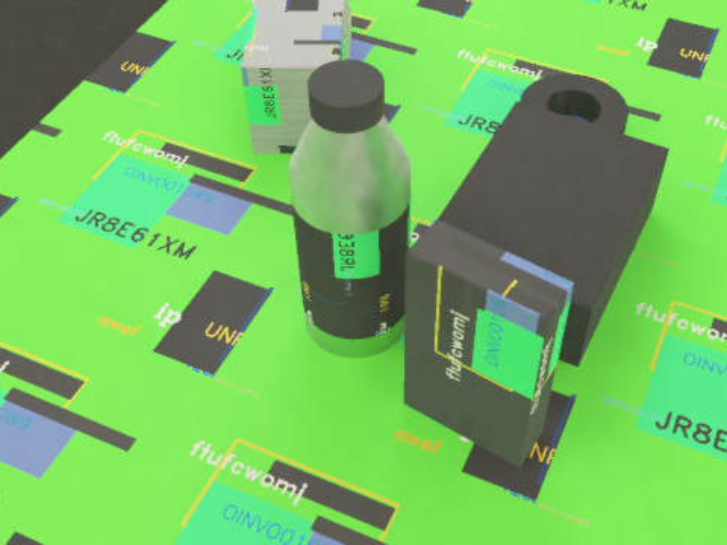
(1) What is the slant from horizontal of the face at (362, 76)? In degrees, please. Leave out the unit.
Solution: 0
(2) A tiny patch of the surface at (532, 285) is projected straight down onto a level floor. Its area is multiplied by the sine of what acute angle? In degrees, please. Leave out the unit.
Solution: 90
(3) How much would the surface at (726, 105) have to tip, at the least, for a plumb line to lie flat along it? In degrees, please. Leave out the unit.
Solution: 90
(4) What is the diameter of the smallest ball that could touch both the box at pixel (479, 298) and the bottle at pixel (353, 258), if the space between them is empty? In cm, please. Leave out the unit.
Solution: 2.3
